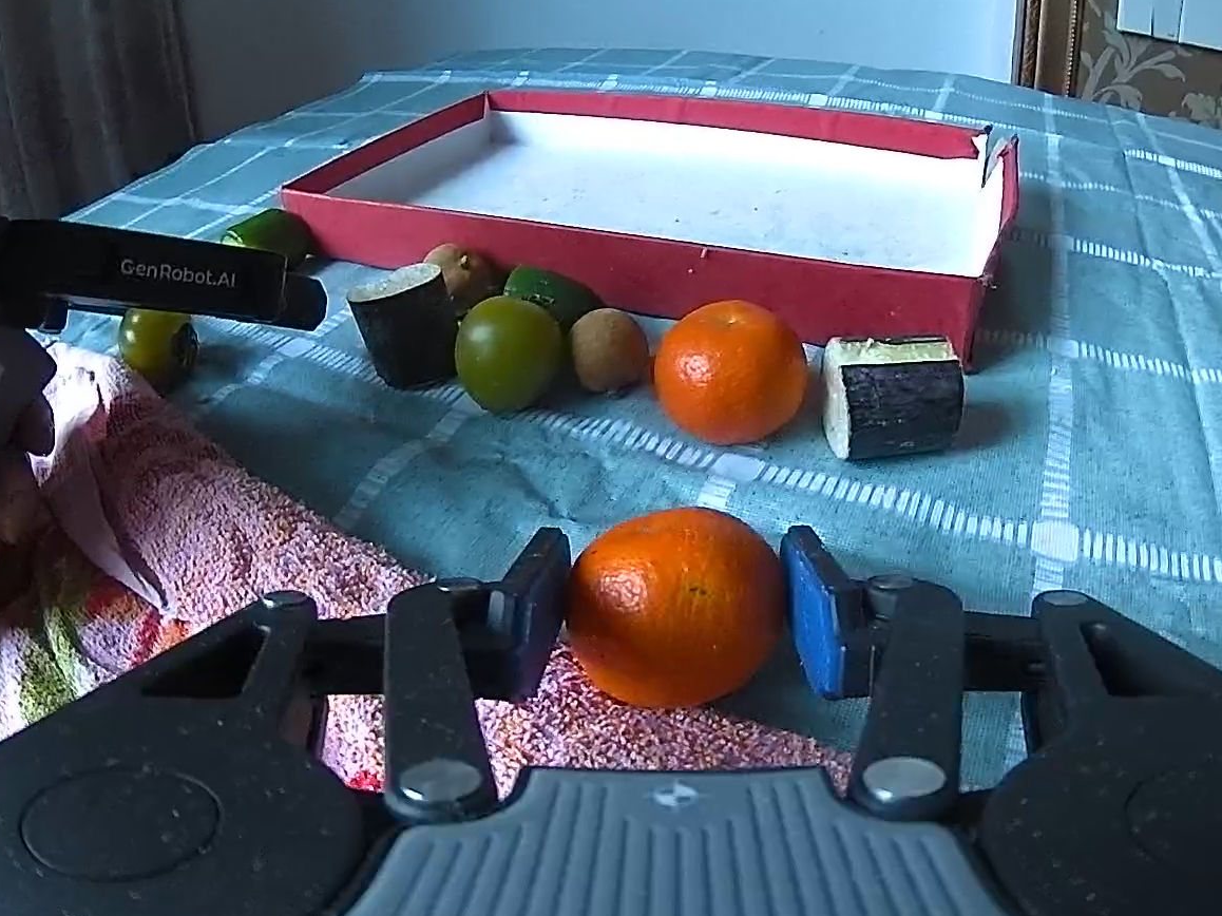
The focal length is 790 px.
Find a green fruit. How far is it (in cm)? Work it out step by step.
Pixel: (509, 354)
Opposite edges: (480, 405), (532, 302)
Apparent size = sqrt((532 - 480)^2 + (405 - 302)^2) = 115 px
Physical size: about 3.5 cm
Depth = focal length * physical size / apparent size = 790 * 3.5 / 115 = 24.0 cm
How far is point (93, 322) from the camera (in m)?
0.308
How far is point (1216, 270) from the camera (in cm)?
32.3
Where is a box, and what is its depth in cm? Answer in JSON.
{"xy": [860, 225], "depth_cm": 35.7}
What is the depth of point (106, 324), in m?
0.306
